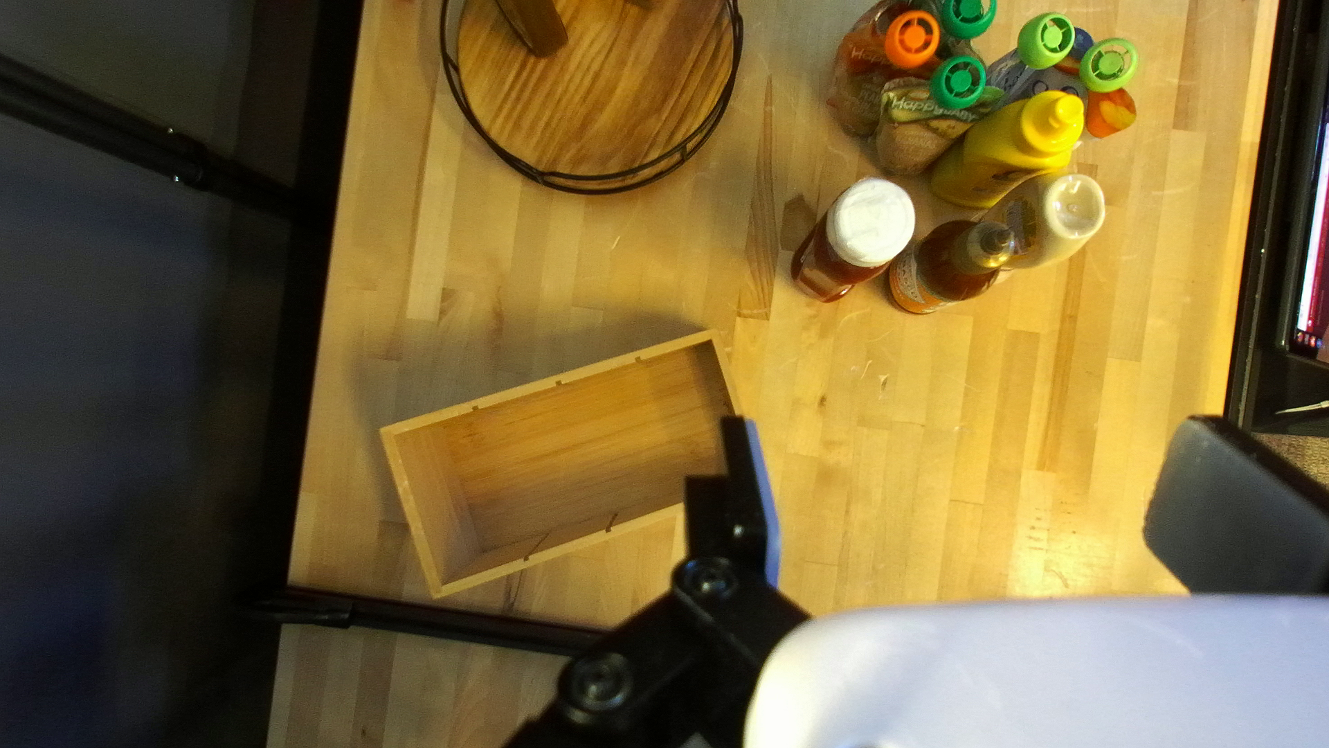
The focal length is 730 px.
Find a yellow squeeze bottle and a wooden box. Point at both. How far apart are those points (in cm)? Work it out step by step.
Yellow squeeze bottle: at (1018, 146), depth: about 48.7 cm
Wooden box: at (555, 381), depth: about 53.3 cm
Gap in the image plane: about 35.4 cm
Depth gap = 53.3 - 48.7 = 4.6 cm
Total distance = sqrt(gap in the image plane^2 + depth gap^2) = sqrt(35.4^2 + 4.6^2) = 35.7 cm
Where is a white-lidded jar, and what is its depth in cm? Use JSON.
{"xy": [873, 223], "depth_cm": 46.4}
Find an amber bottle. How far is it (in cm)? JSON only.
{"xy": [956, 266], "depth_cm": 48.4}
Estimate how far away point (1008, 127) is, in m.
0.487
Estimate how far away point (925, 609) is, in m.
0.081
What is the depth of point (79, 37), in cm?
55.6
